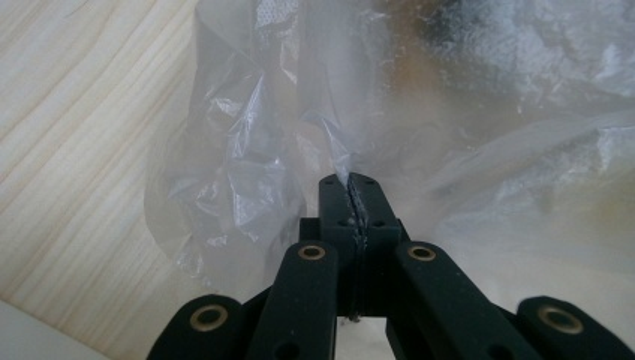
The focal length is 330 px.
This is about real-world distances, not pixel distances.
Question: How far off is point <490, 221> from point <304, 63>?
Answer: Straight-line distance, point <304, 63> to point <490, 221>: 13.2 centimetres.

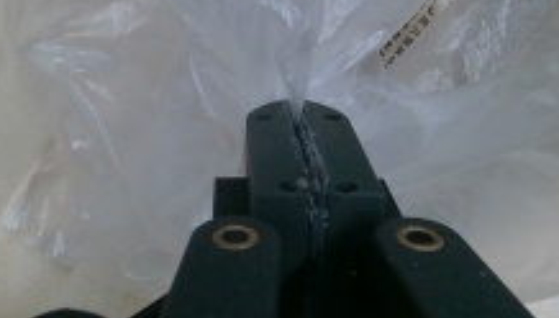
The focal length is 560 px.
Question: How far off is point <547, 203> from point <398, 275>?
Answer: Straight-line distance, point <398, 275> to point <547, 203>: 12.6 centimetres.

